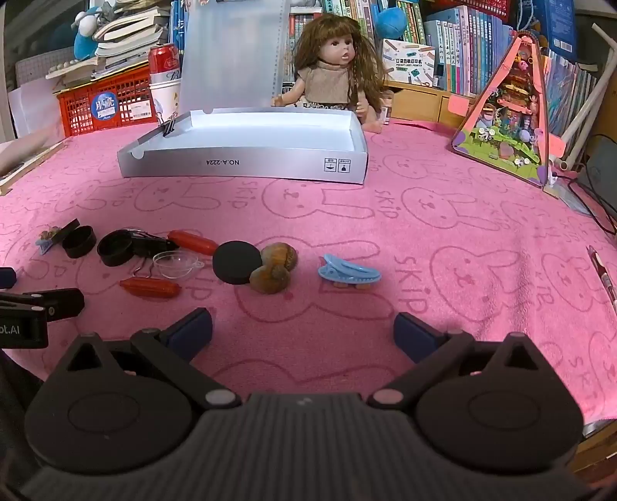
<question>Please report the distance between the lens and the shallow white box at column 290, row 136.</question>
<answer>Its depth is about 41 centimetres.</answer>
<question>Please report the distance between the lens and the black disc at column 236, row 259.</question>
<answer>Its depth is about 18 centimetres.</answer>
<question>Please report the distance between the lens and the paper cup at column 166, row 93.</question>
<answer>Its depth is about 48 centimetres.</answer>
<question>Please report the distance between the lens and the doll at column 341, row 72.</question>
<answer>Its depth is about 45 centimetres.</answer>
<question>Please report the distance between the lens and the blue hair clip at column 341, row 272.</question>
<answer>Its depth is about 17 centimetres.</answer>
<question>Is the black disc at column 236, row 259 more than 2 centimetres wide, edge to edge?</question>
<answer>Yep.</answer>
